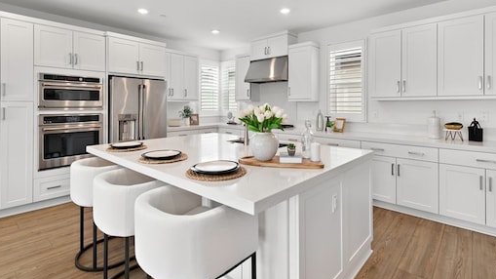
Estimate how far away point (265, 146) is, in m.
1.835
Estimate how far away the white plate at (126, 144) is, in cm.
243.6
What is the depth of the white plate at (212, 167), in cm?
161.9
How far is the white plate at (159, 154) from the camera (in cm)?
203.6
